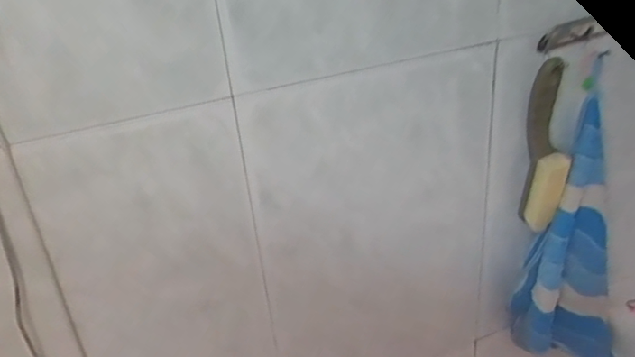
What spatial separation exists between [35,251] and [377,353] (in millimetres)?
453

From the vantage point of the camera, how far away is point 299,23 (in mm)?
492

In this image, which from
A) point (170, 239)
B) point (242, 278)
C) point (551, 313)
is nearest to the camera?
point (170, 239)

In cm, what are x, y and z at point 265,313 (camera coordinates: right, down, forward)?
(-6.1, 15.8, 62.2)

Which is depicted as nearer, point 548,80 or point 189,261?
point 189,261

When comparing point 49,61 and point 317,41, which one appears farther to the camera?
point 317,41

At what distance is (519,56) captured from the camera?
0.639 m

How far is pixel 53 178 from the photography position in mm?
464

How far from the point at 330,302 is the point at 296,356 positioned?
0.267ft

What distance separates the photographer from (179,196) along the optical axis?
0.516m

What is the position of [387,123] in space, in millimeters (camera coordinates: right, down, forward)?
(75, -60, 572)

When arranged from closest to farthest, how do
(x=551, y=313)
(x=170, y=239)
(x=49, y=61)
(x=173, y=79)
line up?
(x=49, y=61)
(x=173, y=79)
(x=170, y=239)
(x=551, y=313)

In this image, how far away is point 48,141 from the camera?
17.71 inches

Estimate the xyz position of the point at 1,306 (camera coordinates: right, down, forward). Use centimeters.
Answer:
(-29.1, 11.8, 48.9)

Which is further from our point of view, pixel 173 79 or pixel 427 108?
pixel 427 108

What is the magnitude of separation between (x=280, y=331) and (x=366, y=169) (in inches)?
8.86

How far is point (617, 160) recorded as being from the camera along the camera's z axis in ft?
2.568

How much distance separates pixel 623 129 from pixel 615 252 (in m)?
0.235

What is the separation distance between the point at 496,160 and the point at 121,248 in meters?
0.441

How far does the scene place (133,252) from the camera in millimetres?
523

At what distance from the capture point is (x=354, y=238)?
0.625 meters

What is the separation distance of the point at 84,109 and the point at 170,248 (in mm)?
163

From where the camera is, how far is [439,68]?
22.74 inches
